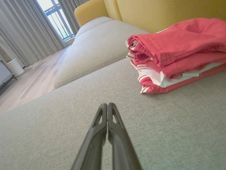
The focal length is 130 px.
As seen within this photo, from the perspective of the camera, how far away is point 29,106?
38.3cm

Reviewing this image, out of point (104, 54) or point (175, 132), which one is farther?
point (104, 54)

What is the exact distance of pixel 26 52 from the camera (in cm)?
344.2

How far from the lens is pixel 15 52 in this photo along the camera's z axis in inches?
131.92

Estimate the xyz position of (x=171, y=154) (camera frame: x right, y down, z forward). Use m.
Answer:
(0.066, 0.079, 0.141)

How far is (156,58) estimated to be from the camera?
20.3 centimetres

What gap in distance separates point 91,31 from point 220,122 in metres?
1.275

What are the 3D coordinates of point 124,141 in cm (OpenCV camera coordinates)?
(0.6, 3.0, 6.7)

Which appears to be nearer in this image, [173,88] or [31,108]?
[173,88]

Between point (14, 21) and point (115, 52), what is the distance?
3.782 meters

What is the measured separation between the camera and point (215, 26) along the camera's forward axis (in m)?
0.227

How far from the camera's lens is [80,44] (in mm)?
961

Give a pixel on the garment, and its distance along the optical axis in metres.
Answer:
(189, 50), 0.185 metres

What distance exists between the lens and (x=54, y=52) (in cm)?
355.5

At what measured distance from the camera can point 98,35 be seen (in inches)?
37.34

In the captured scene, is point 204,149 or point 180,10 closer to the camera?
point 204,149

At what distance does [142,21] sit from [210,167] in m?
0.827

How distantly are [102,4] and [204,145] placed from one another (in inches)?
109.69
